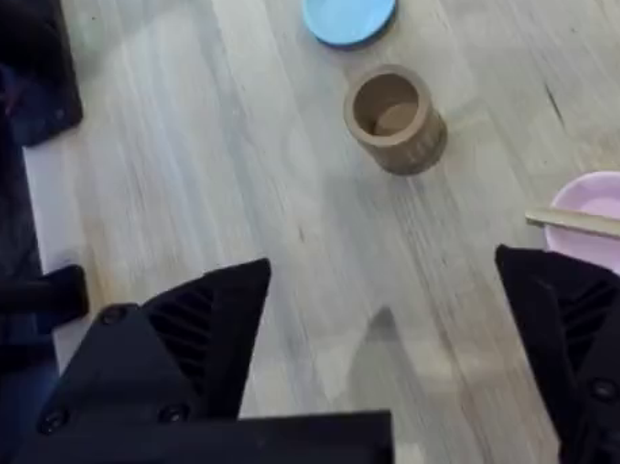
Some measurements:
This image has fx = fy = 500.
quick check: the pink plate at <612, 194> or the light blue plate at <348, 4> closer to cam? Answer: The pink plate
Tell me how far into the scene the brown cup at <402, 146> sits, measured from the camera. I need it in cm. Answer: 31.8 cm
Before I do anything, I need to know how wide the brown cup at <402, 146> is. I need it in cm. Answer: 5.2 cm
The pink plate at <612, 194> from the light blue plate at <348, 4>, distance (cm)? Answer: 25.0 cm
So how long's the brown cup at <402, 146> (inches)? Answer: 3.1 in
